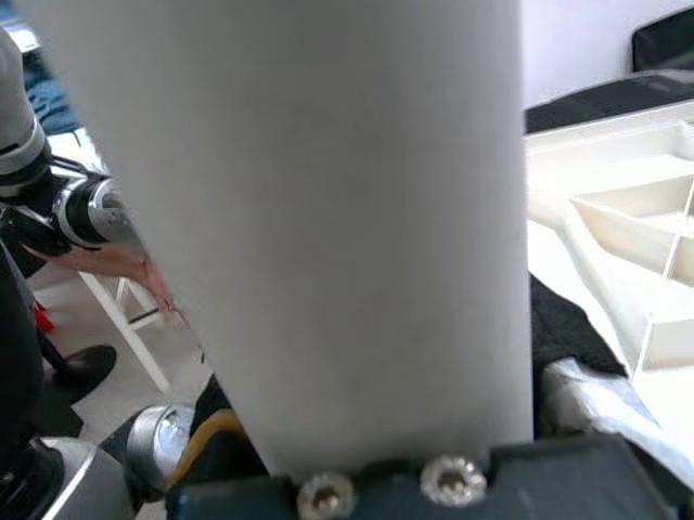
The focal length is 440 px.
I want to know how far the surface at (425,30) is from the camera. Round it.

4cm

Checking: how far is the surface at (30,163) from the surface at (444,393)? Round it.

39cm

Estimate depth: the surface at (444,393). Round it.

6cm

How much distance separates the camera from the surface at (383,470)? Round it.

7cm

Distance from camera to the surface at (30,163) minus distance to the surface at (370,238): what is it? Round it.

29cm

From this vantage point, how far off is the surface at (464,391)? Round it.

6cm

How far are the surface at (383,470) and the surface at (425,30) from each other? Round it.

6cm

